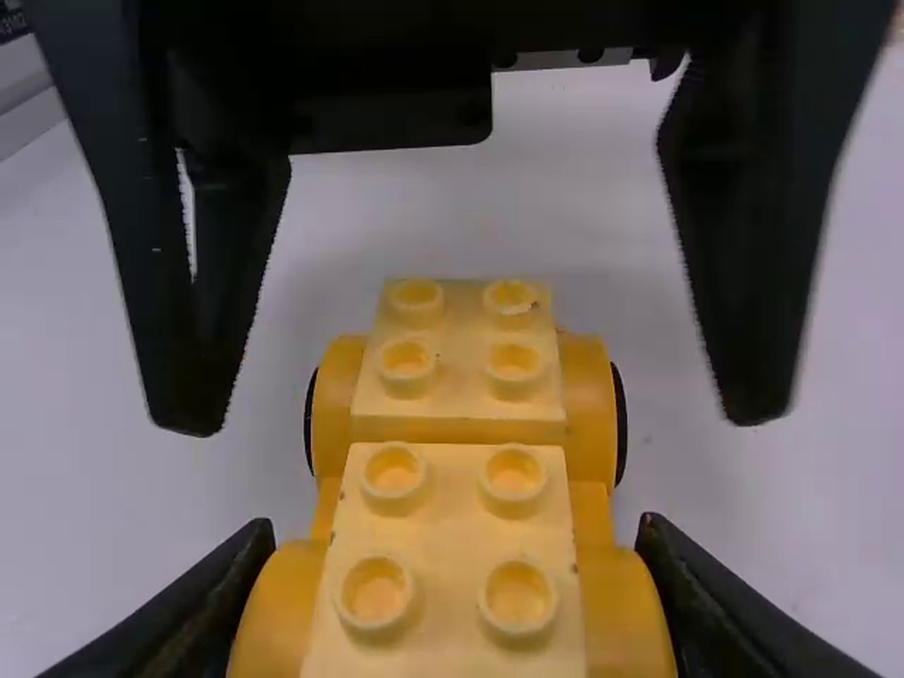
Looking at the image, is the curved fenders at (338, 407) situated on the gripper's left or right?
Left
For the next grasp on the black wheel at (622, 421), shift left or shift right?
Right
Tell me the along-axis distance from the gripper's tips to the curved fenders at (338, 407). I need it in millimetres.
15 mm
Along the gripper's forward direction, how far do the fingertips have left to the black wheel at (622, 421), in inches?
0.7 in
